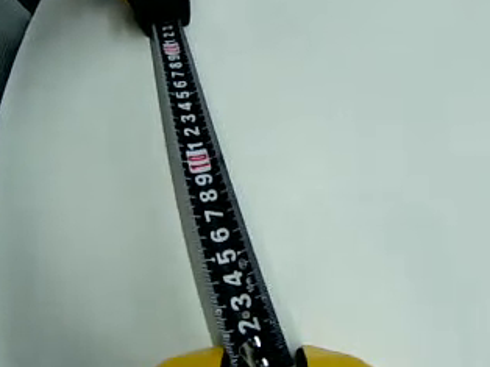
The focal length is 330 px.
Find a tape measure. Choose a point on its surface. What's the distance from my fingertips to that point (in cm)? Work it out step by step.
Where the fingertips would meet: pixel (275, 344), depth ≈ 12.5 cm
Tape measure: pixel (231, 285), depth ≈ 13.0 cm
Forward = object depth - fingertip depth = 13.0 - 12.5 = 0.5 cm
Right of the fingertips ≈ -1.8 cm
Down from the fingertips ≈ -2.5 cm
Total distance = sqrt(forward^2 + right^2 + down^2) = sqrt(0.5^2 + (-1.8)^2 + (-2.5)^2) = 3.1 cm
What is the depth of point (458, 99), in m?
0.20
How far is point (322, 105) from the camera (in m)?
0.19
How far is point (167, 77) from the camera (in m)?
0.19
